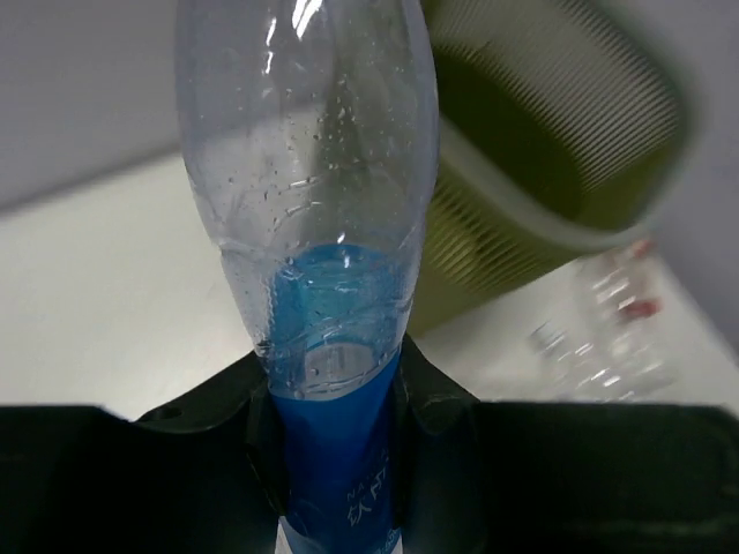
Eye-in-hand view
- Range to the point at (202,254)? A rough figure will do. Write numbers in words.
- Twenty inches
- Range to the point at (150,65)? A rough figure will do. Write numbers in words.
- Sixteen inches
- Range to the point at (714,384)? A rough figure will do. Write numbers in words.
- Twenty-six inches
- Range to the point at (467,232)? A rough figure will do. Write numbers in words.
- Eleven inches
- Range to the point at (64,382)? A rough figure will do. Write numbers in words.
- Sixteen inches
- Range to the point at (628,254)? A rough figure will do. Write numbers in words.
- Twenty-eight inches
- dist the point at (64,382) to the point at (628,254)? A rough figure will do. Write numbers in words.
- Thirty inches
